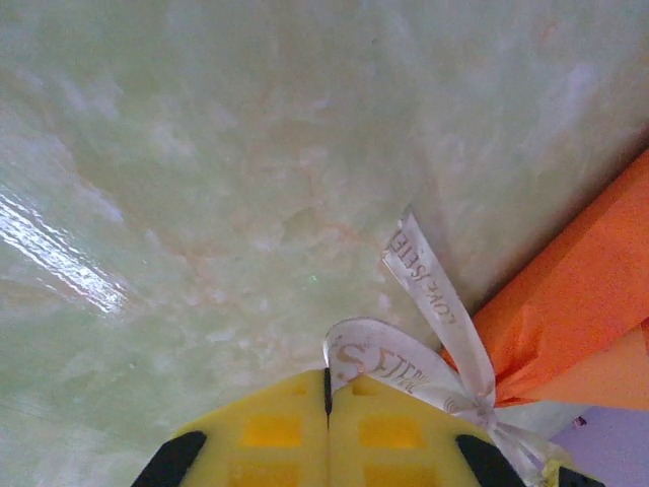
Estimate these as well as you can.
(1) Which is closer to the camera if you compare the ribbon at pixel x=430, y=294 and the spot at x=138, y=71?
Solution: spot at x=138, y=71
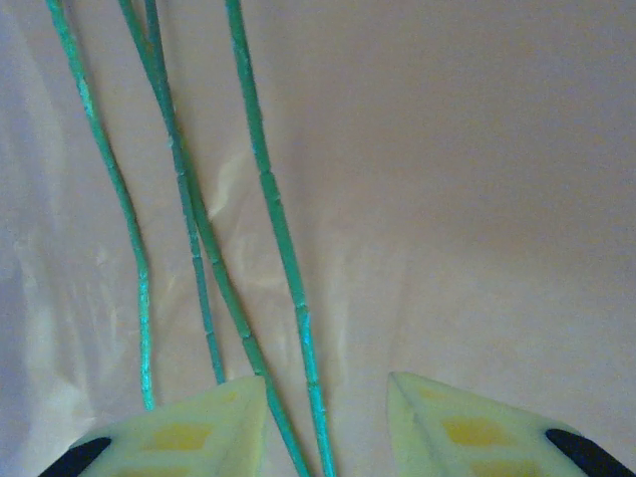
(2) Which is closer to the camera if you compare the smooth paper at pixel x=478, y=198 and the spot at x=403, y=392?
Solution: spot at x=403, y=392
